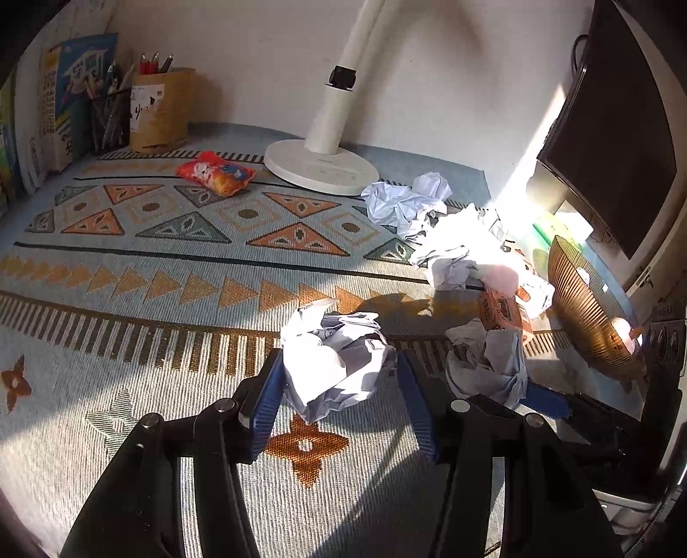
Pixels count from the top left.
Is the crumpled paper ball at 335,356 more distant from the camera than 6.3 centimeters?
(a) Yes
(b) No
(a)
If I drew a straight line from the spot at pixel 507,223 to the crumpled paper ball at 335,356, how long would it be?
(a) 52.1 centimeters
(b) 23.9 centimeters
(a)
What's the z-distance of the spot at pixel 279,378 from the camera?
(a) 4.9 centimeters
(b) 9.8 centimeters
(b)
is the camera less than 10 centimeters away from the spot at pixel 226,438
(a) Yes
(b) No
(a)
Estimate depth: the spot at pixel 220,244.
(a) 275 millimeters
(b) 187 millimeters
(b)
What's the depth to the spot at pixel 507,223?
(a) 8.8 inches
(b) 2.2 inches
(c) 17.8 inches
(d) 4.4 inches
(c)
